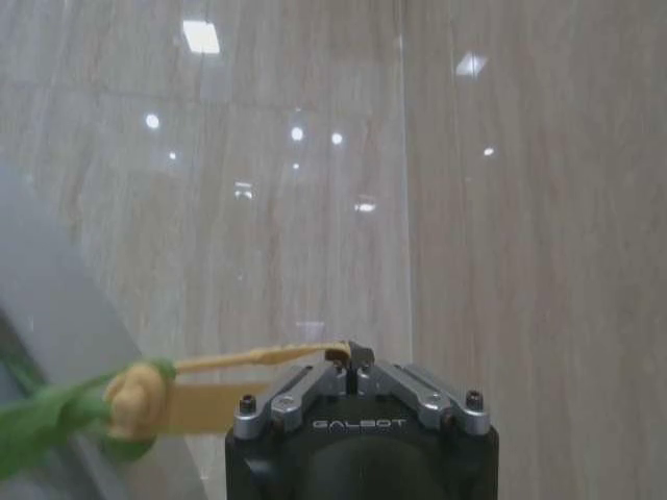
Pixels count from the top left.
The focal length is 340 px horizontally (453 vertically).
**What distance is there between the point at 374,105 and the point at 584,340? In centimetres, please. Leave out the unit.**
63.1

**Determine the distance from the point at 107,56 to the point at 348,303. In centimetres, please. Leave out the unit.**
68.9

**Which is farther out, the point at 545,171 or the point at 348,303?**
point at 348,303

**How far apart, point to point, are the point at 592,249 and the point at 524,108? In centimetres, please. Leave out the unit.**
15.6

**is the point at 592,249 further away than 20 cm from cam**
yes

